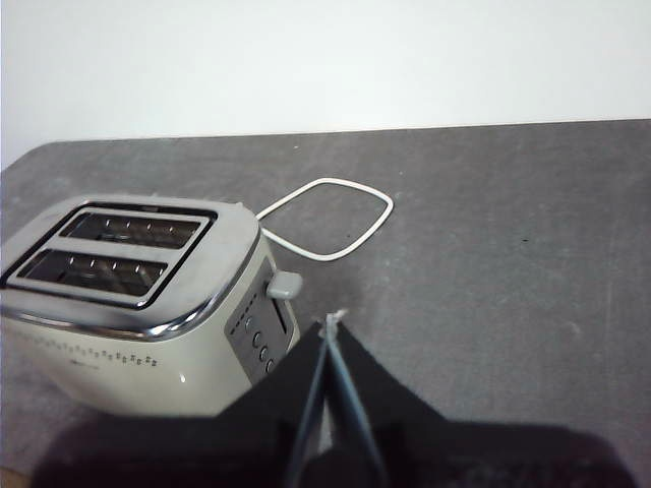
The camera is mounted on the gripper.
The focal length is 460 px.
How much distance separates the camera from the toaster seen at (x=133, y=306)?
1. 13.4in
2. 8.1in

1

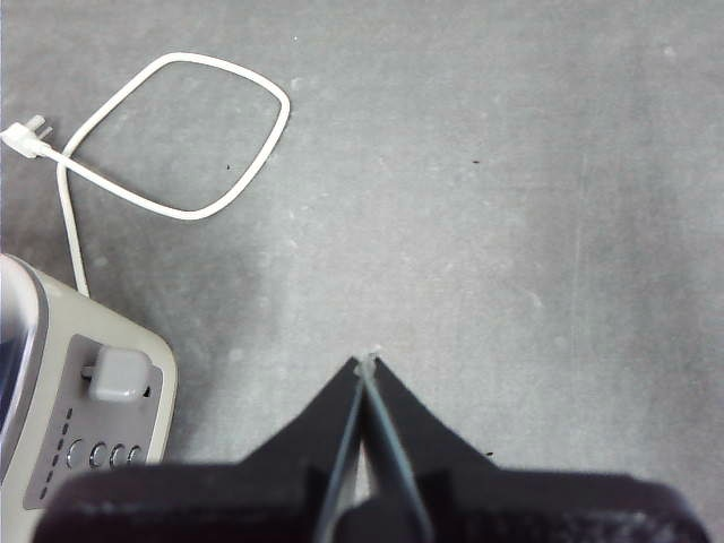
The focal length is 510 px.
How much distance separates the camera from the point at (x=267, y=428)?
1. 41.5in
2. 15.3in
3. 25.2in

2

